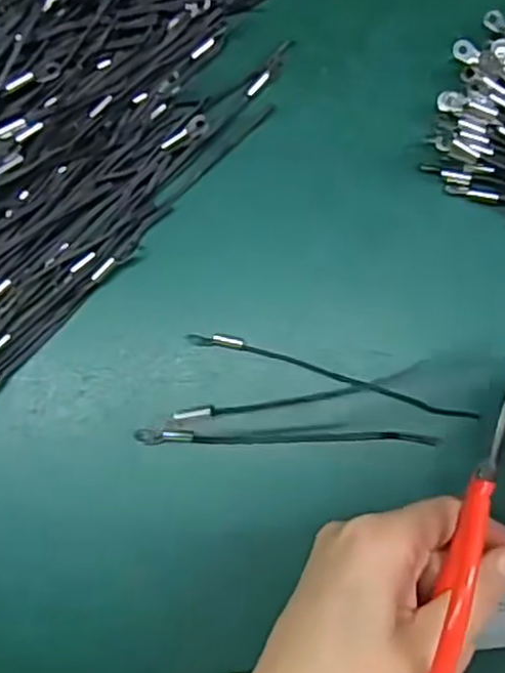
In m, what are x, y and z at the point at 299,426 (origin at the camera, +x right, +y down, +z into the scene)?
(0.020, 0.038, 0.309)

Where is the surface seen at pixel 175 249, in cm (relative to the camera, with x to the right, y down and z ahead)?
(-3.3, -3.8, 32.4)

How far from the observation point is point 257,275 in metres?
0.321

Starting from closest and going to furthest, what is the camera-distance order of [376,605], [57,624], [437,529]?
1. [376,605]
2. [437,529]
3. [57,624]

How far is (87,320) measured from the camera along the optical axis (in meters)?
0.320

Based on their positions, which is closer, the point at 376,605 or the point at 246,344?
the point at 376,605

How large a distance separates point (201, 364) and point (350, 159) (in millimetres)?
111

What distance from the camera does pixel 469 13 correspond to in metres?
0.329

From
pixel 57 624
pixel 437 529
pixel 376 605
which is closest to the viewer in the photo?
pixel 376 605

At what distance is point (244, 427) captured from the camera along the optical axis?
311 millimetres

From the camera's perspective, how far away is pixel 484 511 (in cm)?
23.4

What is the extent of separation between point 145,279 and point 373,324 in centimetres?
10.0

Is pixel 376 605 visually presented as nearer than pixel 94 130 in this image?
Yes

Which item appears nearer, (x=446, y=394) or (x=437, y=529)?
(x=437, y=529)

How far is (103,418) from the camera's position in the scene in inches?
12.43

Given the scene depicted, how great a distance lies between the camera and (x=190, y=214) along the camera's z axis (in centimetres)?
32.4

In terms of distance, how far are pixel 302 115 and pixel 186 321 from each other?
0.105 metres

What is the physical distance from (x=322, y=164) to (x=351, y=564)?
0.571 ft

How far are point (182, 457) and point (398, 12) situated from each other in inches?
8.71

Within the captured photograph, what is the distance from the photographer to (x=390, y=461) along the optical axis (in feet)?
1.002

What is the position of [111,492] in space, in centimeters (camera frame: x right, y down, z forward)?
(-5.9, 6.6, 31.3)

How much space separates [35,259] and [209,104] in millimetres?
102

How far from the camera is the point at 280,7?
13.16 inches
